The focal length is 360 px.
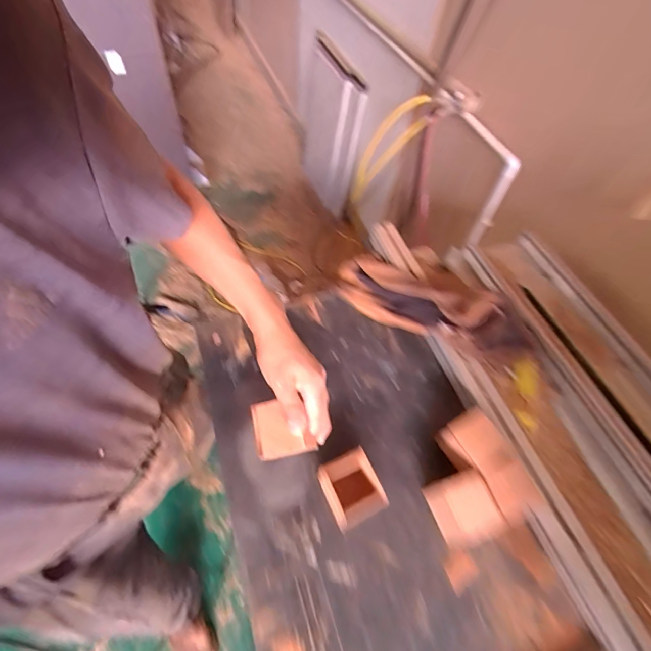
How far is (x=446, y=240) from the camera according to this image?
51.21 inches

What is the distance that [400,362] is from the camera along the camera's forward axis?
2.032ft

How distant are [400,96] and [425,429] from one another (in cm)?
116.5

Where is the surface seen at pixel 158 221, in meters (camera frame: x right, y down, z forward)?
(-0.149, -0.093, 0.324)

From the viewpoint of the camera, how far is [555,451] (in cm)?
52.9

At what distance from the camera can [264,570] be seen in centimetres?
44.5

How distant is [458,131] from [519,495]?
3.026ft

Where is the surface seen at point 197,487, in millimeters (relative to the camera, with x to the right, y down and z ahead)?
(-424, 539, 1206)

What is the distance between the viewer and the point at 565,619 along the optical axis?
0.440m

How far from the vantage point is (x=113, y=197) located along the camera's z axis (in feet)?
0.876

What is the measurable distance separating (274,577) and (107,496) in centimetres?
22.7

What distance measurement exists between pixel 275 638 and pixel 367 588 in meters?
0.117

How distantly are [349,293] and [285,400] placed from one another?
1.025ft

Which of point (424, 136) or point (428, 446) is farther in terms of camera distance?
point (424, 136)

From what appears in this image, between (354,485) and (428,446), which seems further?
(428,446)

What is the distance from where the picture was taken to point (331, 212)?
193.4 centimetres

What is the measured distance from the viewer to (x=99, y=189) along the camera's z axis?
0.823 ft

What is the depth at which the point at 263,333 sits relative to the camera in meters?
0.426

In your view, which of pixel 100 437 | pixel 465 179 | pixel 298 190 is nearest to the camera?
pixel 100 437

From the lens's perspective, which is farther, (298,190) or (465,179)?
(298,190)

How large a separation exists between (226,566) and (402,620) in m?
0.883

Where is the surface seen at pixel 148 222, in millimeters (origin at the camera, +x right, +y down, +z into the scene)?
(-153, -89, 314)

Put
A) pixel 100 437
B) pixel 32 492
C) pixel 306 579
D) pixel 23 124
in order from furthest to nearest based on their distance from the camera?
1. pixel 306 579
2. pixel 100 437
3. pixel 32 492
4. pixel 23 124
